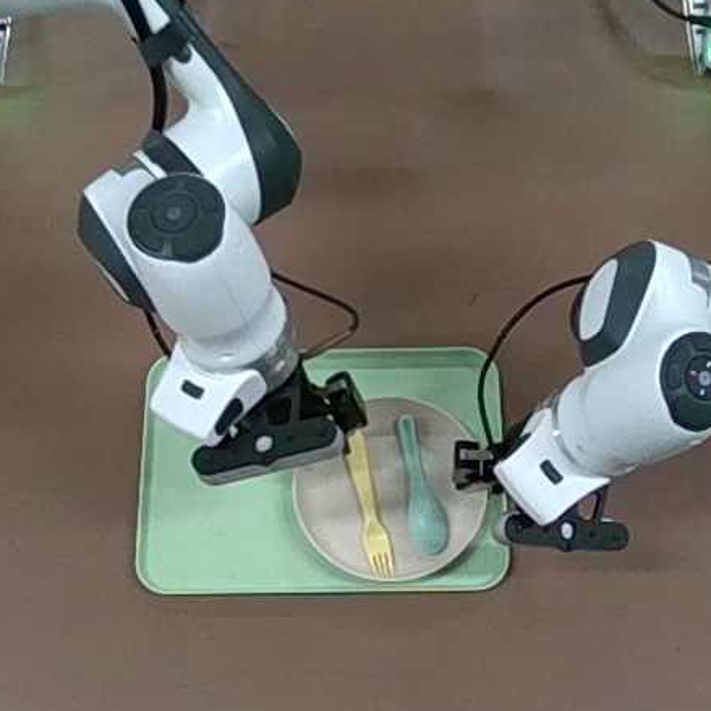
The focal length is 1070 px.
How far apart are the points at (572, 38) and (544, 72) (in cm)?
6.5
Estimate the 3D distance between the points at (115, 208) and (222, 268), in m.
0.10
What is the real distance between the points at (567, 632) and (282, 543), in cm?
30.1
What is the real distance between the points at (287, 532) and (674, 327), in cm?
48.3
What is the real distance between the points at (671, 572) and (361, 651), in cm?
32.5
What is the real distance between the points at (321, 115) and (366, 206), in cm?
13.6
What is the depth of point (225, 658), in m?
1.07
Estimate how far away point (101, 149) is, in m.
1.29
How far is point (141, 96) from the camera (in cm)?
131.5
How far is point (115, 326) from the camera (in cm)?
120.4
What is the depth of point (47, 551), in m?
1.11
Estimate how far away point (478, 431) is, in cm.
114.0
